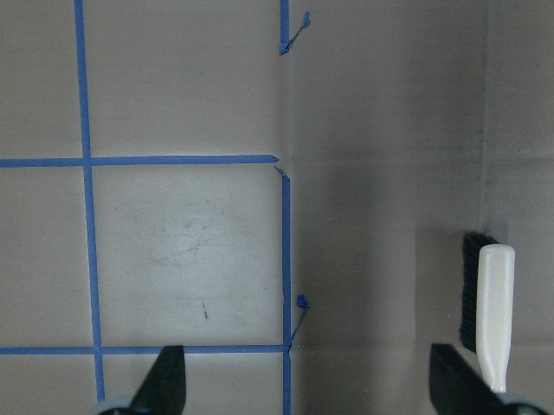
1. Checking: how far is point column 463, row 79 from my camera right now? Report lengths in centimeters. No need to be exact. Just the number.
47
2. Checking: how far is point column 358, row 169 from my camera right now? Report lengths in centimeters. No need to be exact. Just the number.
48
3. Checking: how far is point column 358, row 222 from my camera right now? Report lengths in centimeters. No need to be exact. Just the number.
49
